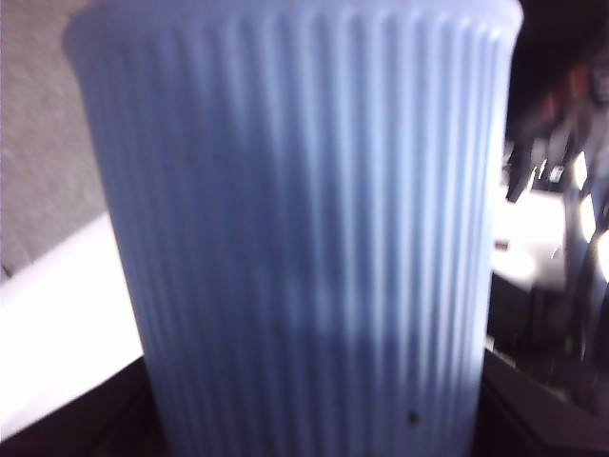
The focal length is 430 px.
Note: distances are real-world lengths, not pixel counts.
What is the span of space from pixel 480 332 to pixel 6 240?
27.9 cm

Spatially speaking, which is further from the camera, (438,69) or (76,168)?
(76,168)

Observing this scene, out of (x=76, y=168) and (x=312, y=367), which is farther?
(x=76, y=168)

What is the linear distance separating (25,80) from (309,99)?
270mm

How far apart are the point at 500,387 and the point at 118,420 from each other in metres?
0.07

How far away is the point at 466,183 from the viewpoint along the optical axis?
0.06 meters

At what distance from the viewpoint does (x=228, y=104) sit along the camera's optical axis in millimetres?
53

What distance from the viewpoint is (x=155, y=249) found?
0.06 metres

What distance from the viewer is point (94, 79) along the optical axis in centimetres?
6.0

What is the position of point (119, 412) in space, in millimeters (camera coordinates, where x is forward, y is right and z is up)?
(75, -34, -32)

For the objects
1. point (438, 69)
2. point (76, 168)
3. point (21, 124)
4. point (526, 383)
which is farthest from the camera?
point (76, 168)

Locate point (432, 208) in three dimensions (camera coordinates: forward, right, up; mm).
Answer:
(61, 16, 3)

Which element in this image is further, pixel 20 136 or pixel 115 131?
pixel 20 136

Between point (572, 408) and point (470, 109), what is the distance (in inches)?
2.10

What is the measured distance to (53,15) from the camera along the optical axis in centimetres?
26.1

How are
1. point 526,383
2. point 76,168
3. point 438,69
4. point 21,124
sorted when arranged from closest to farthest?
1. point 438,69
2. point 526,383
3. point 21,124
4. point 76,168

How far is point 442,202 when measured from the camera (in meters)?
0.06

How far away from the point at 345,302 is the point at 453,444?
3.7 cm

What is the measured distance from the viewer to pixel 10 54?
0.24m

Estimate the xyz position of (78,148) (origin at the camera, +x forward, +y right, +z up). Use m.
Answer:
(0.292, -0.160, 0.053)

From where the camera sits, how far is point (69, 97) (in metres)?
0.28

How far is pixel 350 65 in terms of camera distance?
0.05 m
